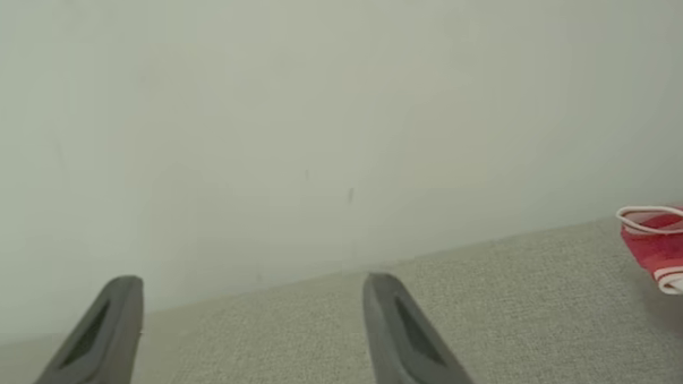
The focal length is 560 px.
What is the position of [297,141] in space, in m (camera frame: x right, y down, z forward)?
(-0.041, -0.045, 0.509)

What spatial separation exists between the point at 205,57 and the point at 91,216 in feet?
0.703

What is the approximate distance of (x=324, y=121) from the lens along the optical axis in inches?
19.73

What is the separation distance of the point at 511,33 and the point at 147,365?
0.369 m

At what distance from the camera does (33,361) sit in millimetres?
388

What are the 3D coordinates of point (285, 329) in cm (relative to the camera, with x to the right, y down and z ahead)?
(-3.4, 8.5, 33.6)

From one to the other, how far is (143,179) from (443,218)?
0.955 ft

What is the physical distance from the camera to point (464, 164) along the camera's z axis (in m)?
0.513

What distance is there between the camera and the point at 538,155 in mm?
507

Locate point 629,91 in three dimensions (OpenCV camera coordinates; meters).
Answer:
(0.227, -0.079, 0.481)

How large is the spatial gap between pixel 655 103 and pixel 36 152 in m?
0.556

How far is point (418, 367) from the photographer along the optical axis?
82 millimetres

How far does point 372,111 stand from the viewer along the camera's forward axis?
19.54 inches

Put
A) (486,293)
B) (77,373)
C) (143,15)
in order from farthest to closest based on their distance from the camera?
(143,15)
(486,293)
(77,373)

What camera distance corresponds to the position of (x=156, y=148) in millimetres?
519

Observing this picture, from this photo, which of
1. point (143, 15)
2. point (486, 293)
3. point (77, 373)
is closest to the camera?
point (77, 373)

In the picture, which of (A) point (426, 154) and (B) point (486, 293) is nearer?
(B) point (486, 293)

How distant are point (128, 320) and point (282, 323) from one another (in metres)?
0.265

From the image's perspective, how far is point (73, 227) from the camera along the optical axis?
1.840 feet

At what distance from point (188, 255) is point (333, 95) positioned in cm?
22.6

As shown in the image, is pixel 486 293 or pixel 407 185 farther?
pixel 407 185

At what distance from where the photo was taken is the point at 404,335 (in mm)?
89

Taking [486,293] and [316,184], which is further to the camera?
[316,184]
